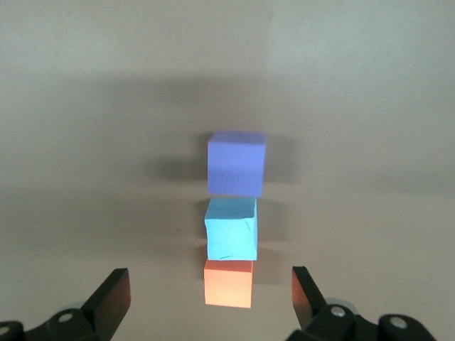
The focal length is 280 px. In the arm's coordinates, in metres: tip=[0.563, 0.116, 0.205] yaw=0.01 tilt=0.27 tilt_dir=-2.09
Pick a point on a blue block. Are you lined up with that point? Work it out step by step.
Blue block: pixel (236, 163)
Spot straight below the gripper: (237, 177)
Gap right in the image ~ -0.001 m
Gap up in the image ~ 0.017 m
Image right, in the arm's axes = (cos(yaw), sin(yaw)) = (cos(0.01), sin(0.01)) = (1.000, 0.010)
Image up, in the arm's axes = (-sin(yaw), cos(yaw)) = (-0.010, 1.000)
Move = gap right * image right + gap up * image up = -0.001 * (1.000, 0.010) + 0.017 * (-0.010, 1.000) = (-0.001, 0.017) m
Goal = tip + move = (0.563, 0.116) + (-0.001, 0.017) = (0.562, 0.133) m
Length of the move = sqrt((-0.001)**2 + 0.017**2) = 0.017 m
Lined up (within 0.02 m)? 0.017 < 0.02, so yes
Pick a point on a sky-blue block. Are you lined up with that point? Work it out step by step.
Sky-blue block: pixel (231, 217)
Spot straight below the gripper: (237, 177)
Gap right in the image ~ -0.009 m
Gap up in the image ~ -0.054 m
Image right, in the arm's axes = (cos(yaw), sin(yaw)) = (cos(0.01), sin(0.01)) = (1.000, 0.010)
Image up, in the arm's axes = (-sin(yaw), cos(yaw)) = (-0.010, 1.000)
Move = gap right * image right + gap up * image up = -0.009 * (1.000, 0.010) + (-0.054) * (-0.010, 1.000) = (-0.008, -0.054) m
Goal = tip + move = (0.563, 0.116) + (-0.008, -0.054) = (0.555, 0.062) m
Length of the move = sqrt((-0.008)**2 + (-0.054)**2) = 0.055 m
Lined up (within 0.02 m)? 0.055 >= 0.02, so no
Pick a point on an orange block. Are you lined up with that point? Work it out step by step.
Orange block: pixel (228, 278)
Spot straight below the gripper: (237, 177)
Gap right in the image ~ -0.012 m
Gap up in the image ~ -0.143 m
Image right, in the arm's axes = (cos(yaw), sin(yaw)) = (cos(0.01), sin(0.01)) = (1.000, 0.010)
Image up, in the arm's axes = (-sin(yaw), cos(yaw)) = (-0.010, 1.000)
Move = gap right * image right + gap up * image up = -0.012 * (1.000, 0.010) + (-0.143) * (-0.010, 1.000) = (-0.011, -0.143) m
Goal = tip + move = (0.563, 0.116) + (-0.011, -0.143) = (0.552, -0.027) m
Length of the move = sqrt((-0.011)**2 + (-0.143)**2) = 0.143 m
Lined up (within 0.02 m)? 0.143 >= 0.02, so no
